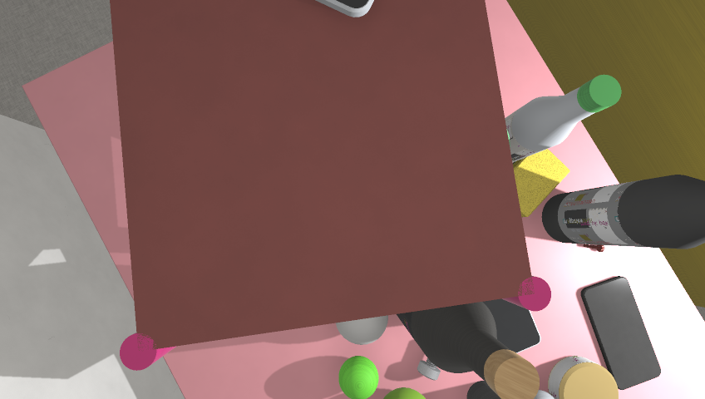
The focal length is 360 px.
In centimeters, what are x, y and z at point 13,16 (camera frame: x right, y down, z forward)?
(-122.2, -66.1, 130.9)

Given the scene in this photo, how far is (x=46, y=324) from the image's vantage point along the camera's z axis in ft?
1.502

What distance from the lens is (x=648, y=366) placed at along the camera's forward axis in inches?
20.95

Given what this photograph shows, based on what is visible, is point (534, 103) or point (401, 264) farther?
point (534, 103)

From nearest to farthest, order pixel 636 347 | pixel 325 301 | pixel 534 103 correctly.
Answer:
pixel 325 301 < pixel 534 103 < pixel 636 347

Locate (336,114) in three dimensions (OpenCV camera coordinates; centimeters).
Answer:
(-1.0, -5.4, 23.0)

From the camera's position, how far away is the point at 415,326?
1.194 ft

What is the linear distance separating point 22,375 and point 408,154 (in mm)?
485

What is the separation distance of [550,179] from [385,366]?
0.361 m

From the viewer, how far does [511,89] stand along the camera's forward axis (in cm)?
56.9

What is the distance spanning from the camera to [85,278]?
0.565 meters

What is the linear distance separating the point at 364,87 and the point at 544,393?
0.507 meters

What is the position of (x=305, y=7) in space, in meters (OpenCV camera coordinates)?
(-0.030, -0.125, 0.235)

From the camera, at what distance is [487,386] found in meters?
0.499

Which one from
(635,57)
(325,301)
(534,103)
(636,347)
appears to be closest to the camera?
(325,301)

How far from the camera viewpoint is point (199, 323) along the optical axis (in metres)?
0.215

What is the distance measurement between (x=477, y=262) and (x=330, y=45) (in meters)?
0.166

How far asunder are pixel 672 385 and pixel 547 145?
1.440ft

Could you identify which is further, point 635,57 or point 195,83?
point 635,57

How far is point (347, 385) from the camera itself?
471 millimetres

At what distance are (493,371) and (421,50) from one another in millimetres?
215

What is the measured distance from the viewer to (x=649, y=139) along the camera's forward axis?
737mm
